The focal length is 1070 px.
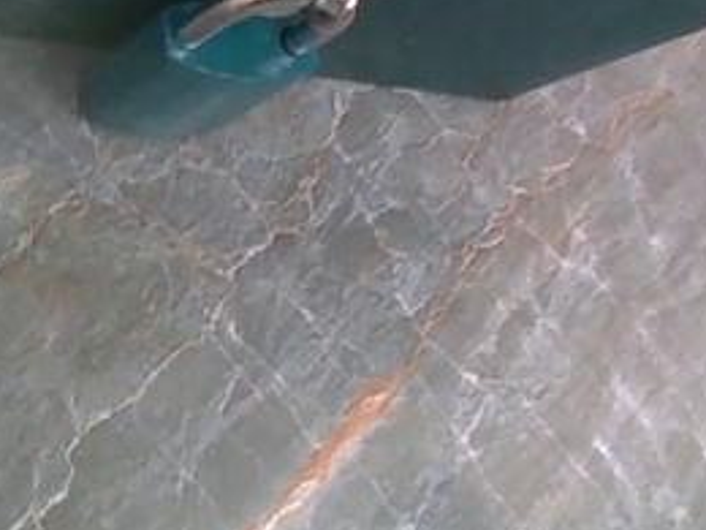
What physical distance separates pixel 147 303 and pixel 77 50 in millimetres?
38

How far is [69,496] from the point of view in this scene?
0.477 feet

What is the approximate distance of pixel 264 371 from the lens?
16.6 cm

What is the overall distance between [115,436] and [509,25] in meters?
0.081

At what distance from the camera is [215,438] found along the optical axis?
6.29 inches

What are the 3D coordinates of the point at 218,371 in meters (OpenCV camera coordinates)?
(-0.020, 0.015, 0.162)

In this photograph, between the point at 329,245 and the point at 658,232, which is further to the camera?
the point at 658,232

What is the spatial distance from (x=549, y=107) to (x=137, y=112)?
0.099 metres

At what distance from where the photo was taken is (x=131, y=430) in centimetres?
15.2

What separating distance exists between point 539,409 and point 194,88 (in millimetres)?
97

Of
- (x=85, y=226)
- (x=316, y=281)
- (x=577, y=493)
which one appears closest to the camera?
(x=85, y=226)

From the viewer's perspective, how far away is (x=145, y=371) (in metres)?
0.154

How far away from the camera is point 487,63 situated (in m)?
0.178

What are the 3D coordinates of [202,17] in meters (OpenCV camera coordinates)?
(-0.018, -0.030, 0.128)

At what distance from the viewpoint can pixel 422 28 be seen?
156 mm

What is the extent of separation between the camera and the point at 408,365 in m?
0.184

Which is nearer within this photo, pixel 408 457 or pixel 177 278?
pixel 177 278

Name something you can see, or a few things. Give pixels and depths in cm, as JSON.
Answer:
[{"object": "padlock", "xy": [205, 69], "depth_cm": 13.5}]
